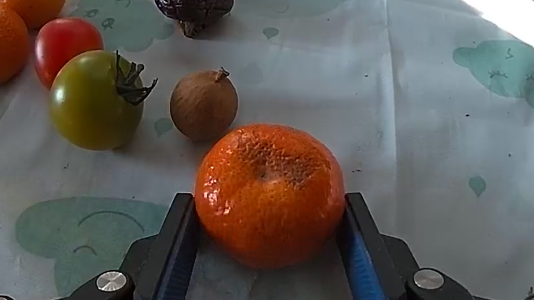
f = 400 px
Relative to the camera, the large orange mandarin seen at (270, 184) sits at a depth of 10 cm.
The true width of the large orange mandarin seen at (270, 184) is 4 cm.
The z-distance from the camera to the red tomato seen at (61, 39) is 15 cm.
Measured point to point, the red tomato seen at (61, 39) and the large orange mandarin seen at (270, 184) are 11 cm apart.
